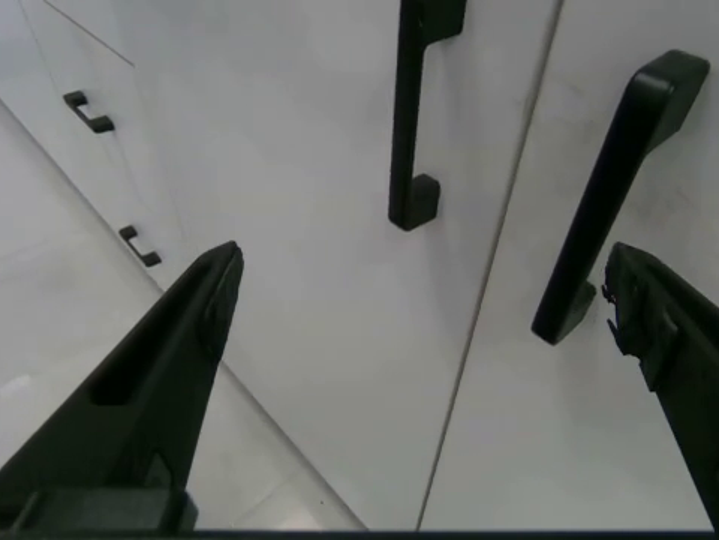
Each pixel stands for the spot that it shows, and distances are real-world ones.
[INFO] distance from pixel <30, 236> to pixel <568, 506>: 119 cm
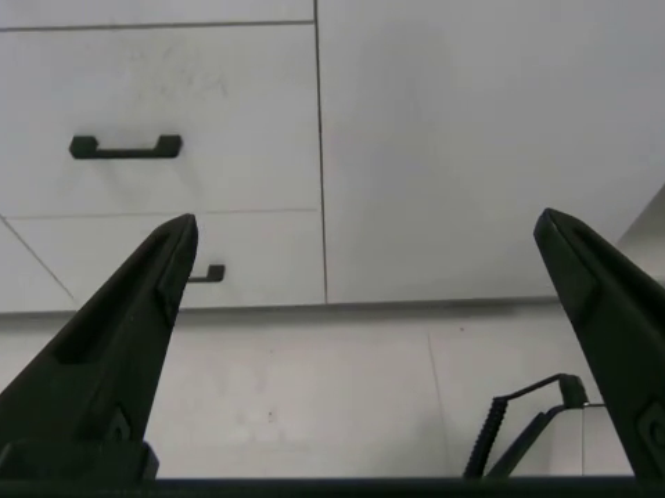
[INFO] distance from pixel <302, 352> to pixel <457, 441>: 27 cm
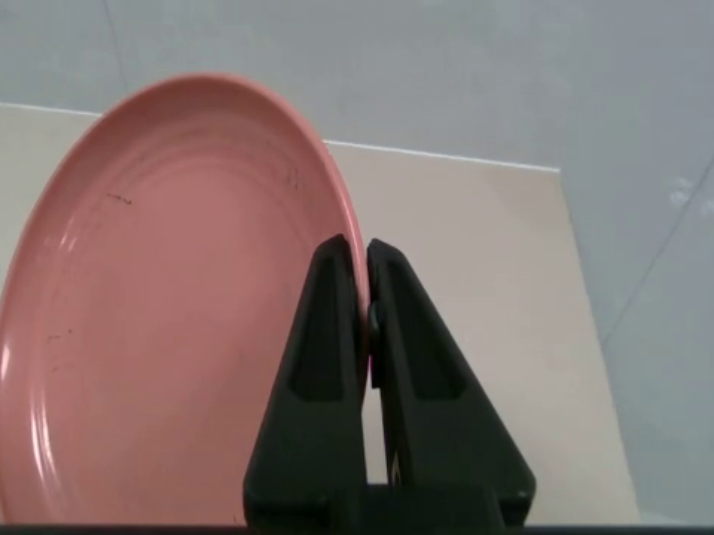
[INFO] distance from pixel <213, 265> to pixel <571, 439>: 29 cm
